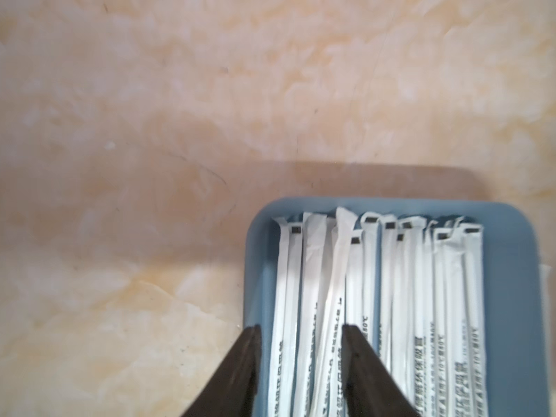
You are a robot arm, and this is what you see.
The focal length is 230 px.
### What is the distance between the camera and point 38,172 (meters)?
Roughly 0.18 m.

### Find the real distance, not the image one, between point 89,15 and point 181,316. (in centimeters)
22 cm

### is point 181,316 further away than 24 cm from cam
No

